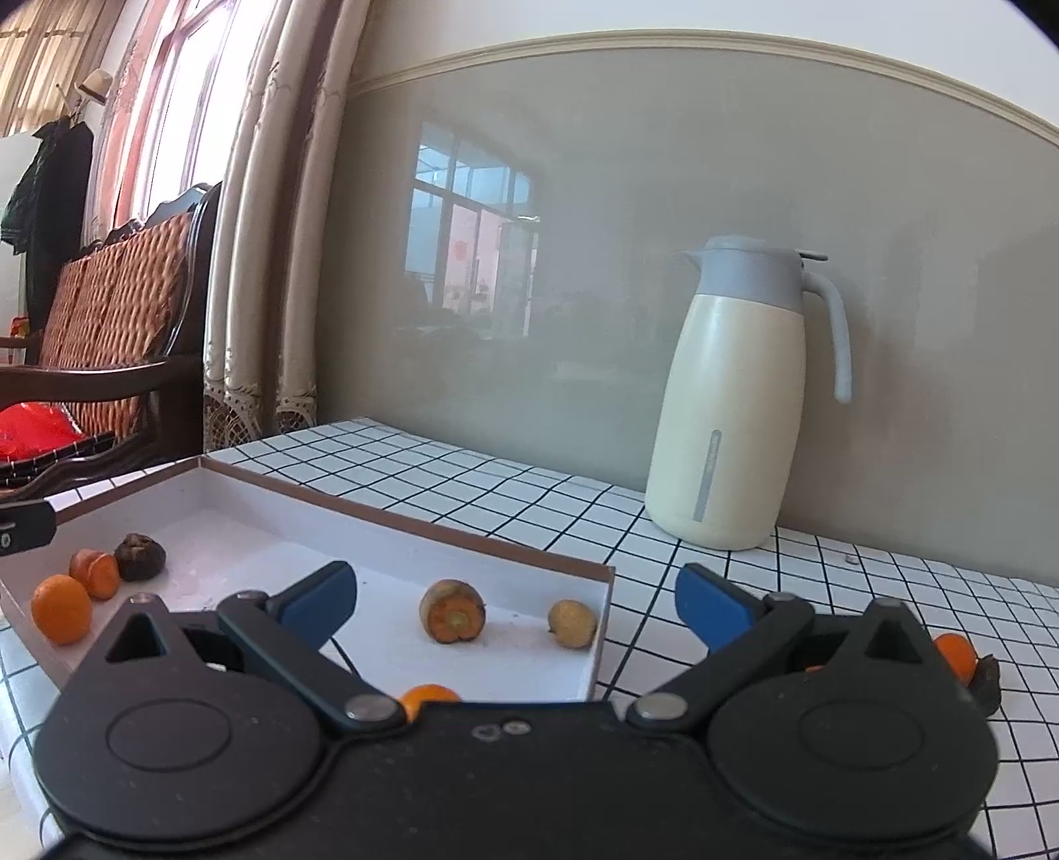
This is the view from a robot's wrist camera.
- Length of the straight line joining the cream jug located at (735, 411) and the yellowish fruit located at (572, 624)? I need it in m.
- 0.235 meters
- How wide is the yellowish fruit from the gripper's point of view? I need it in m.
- 0.029 meters
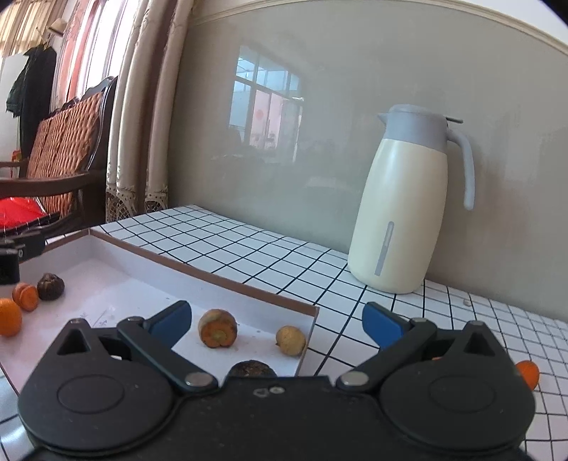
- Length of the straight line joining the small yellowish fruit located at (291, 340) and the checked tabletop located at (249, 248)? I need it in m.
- 0.256 meters
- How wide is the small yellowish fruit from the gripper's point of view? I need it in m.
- 0.030 meters
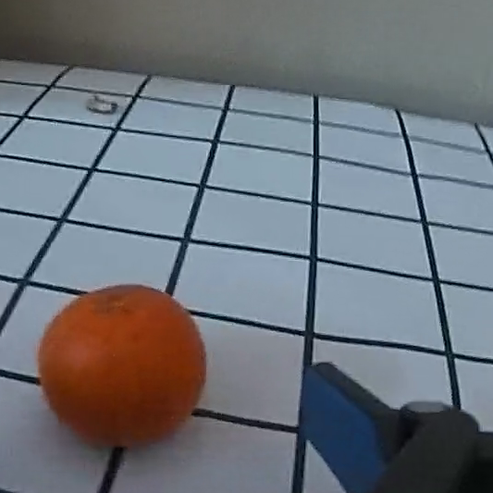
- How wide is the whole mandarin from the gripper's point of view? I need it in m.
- 0.041 meters
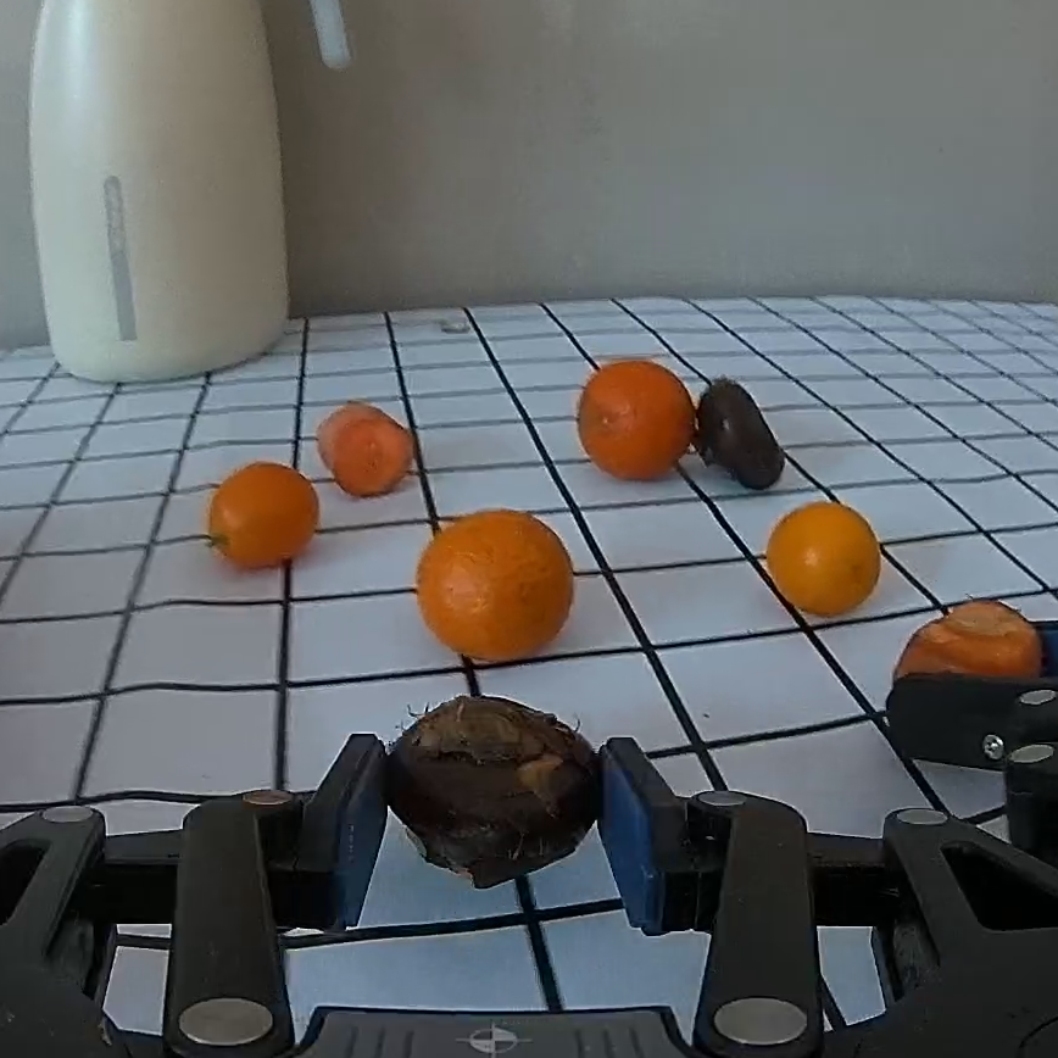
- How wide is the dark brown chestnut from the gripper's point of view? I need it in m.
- 0.031 meters
